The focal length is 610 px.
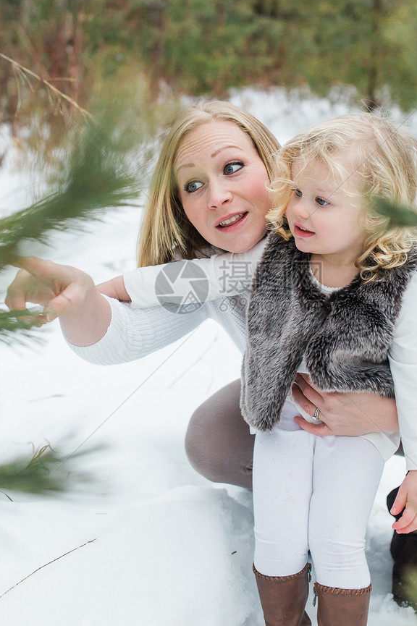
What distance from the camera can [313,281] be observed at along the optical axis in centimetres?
103

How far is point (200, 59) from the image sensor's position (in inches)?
199

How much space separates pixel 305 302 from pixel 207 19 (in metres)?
5.56

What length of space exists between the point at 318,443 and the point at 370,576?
312mm

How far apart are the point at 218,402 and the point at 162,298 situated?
0.33 m

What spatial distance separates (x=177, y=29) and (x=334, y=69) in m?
2.89

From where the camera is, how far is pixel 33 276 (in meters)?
0.54

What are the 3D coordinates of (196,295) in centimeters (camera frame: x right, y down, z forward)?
(-2, -3, 111)

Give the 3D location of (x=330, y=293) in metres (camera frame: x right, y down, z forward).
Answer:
(0.21, -0.03, 1.02)

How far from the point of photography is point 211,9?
17.4 feet

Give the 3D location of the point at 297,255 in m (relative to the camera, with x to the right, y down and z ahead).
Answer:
(0.16, -0.10, 1.05)

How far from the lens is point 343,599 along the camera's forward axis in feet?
3.30

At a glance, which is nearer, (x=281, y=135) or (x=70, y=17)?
(x=281, y=135)

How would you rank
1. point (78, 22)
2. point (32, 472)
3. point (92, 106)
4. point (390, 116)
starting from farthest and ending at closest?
1. point (78, 22)
2. point (390, 116)
3. point (92, 106)
4. point (32, 472)

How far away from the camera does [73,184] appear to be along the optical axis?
41 centimetres

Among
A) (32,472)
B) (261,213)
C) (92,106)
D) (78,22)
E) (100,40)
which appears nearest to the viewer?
(32,472)

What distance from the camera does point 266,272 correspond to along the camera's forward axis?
1.08 meters

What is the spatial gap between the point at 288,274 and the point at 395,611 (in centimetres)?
67

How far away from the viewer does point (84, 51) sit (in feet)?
13.2

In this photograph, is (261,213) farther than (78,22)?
No

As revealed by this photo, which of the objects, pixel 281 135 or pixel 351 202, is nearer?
pixel 351 202

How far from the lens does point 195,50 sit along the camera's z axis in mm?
5352

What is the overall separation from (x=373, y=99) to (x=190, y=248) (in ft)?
1.59
